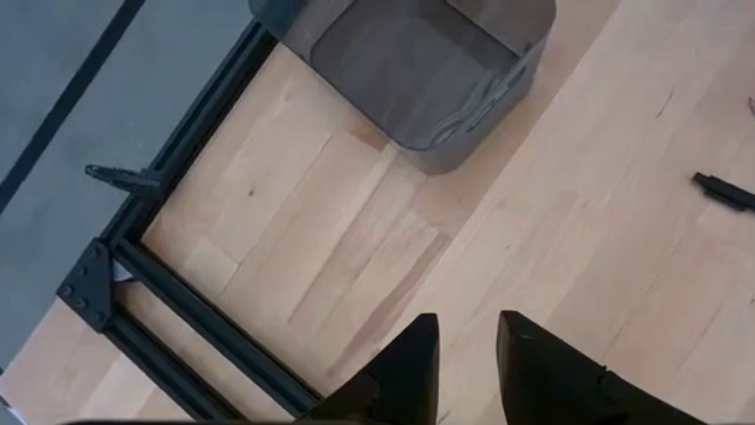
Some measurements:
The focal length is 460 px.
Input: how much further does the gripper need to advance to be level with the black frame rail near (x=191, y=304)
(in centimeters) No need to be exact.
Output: About 24 centimeters.
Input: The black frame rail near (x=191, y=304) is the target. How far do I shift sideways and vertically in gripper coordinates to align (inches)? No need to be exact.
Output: Left 8 inches and down 4 inches.
